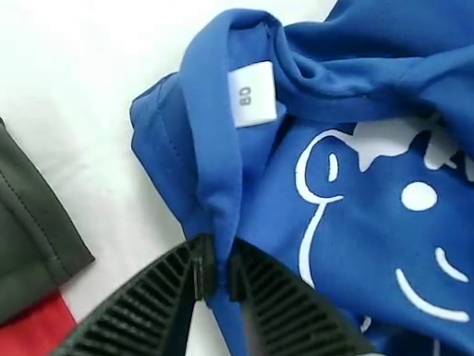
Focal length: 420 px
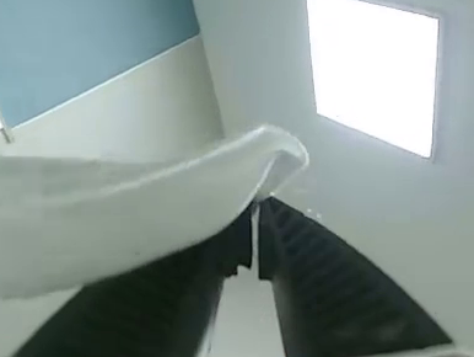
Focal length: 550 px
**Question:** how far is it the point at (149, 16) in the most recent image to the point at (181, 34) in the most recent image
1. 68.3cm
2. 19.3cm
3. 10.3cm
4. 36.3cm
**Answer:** 3. 10.3cm

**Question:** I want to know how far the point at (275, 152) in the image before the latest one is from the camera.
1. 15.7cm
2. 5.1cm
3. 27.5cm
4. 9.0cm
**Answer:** 1. 15.7cm

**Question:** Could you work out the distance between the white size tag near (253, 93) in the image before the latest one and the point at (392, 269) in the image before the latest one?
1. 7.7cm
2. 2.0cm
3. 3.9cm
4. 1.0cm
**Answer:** 1. 7.7cm

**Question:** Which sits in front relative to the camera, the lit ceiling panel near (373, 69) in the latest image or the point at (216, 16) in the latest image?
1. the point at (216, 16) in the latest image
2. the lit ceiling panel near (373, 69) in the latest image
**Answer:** 2. the lit ceiling panel near (373, 69) in the latest image

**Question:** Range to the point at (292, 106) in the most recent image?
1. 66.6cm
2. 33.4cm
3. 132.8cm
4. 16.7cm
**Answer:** 3. 132.8cm

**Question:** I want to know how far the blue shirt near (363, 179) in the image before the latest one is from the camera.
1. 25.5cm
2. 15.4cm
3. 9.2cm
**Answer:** 2. 15.4cm

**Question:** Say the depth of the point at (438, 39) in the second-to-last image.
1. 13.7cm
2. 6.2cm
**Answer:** 1. 13.7cm

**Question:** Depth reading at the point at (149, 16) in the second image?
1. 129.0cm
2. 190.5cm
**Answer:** 1. 129.0cm

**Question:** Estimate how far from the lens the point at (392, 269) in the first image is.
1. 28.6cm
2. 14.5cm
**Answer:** 2. 14.5cm

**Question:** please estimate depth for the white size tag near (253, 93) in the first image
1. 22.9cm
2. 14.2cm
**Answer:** 2. 14.2cm

